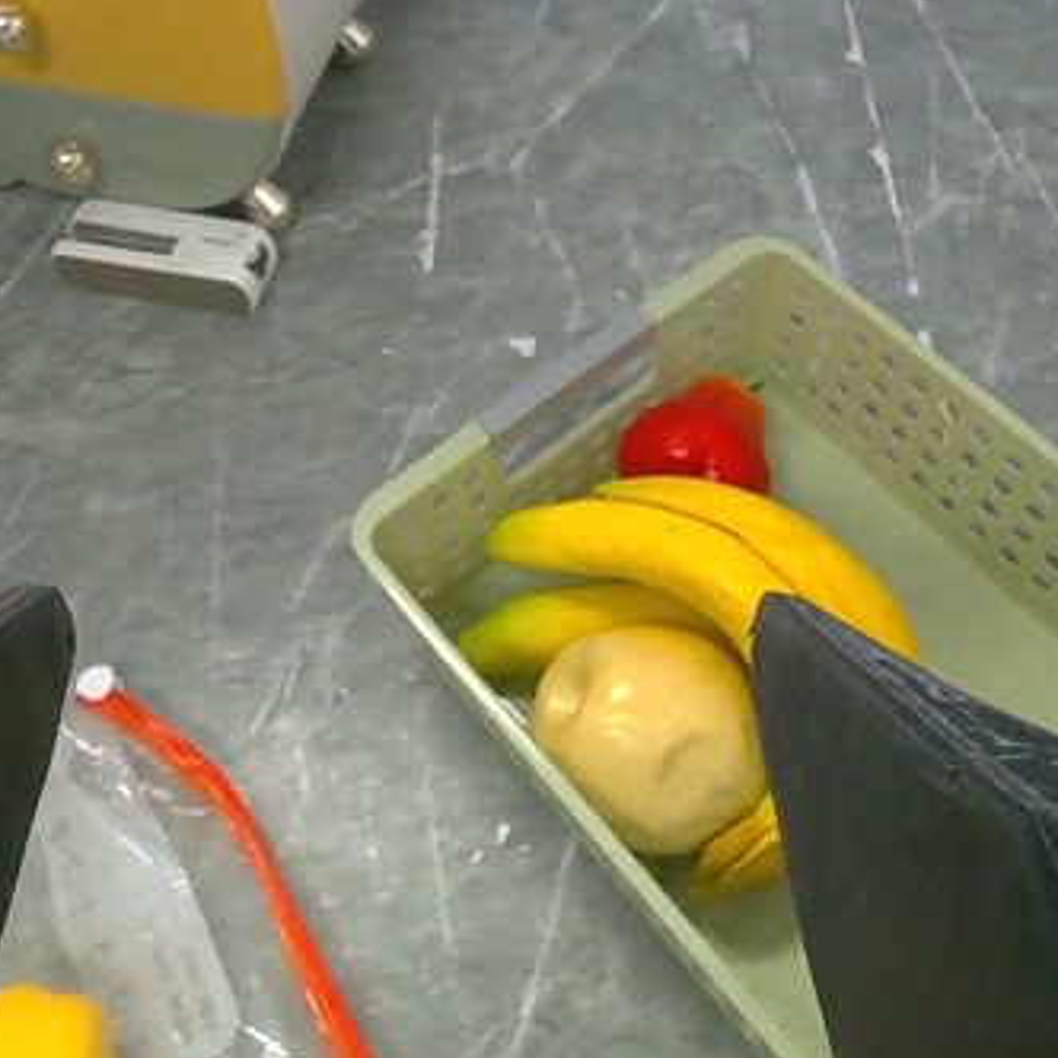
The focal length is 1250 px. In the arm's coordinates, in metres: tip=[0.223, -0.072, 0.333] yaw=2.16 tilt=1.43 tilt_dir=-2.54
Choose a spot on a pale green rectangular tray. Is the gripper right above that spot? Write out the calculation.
Pale green rectangular tray: at (1050, 600)
Spot straight below the gripper: (524, 1028)
Offset right in the image ~ 0.201 m
Offset up in the image ~ 0.146 m
Image right, in the arm's axes = (cos(yaw), sin(yaw)) = (cos(2.16), sin(2.16)) = (-0.556, 0.831)
Image up, in the arm's axes = (-sin(yaw), cos(yaw)) = (-0.831, -0.556)
Move = offset right * image right + offset up * image up = 0.201 * (-0.556, 0.831) + 0.146 * (-0.831, -0.556) = (-0.233, 0.086) m
Target = tip + move = (0.223, -0.072) + (-0.233, 0.086) = (-0.010, 0.014) m
Distance to move = sqrt((-0.233)**2 + 0.086**2) = 0.248 m
Lined up (within 0.02 m)? 0.248 >= 0.02, so no
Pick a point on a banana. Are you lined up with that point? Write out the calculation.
Banana: at (811, 556)
Spot straight below the gripper: (524, 1028)
Offset right in the image ~ 0.096 m
Offset up in the image ~ 0.128 m
Image right, in the arm's axes = (cos(yaw), sin(yaw)) = (cos(2.16), sin(2.16)) = (-0.556, 0.831)
Image up, in the arm's axes = (-sin(yaw), cos(yaw)) = (-0.831, -0.556)
Move = offset right * image right + offset up * image up = 0.096 * (-0.556, 0.831) + 0.128 * (-0.831, -0.556) = (-0.160, 0.009) m
Target = tip + move = (0.223, -0.072) + (-0.160, 0.009) = (0.063, -0.063) m
Distance to move = sqrt((-0.160)**2 + 0.009**2) = 0.160 m
Lined up (within 0.02 m)? 0.160 >= 0.02, so no
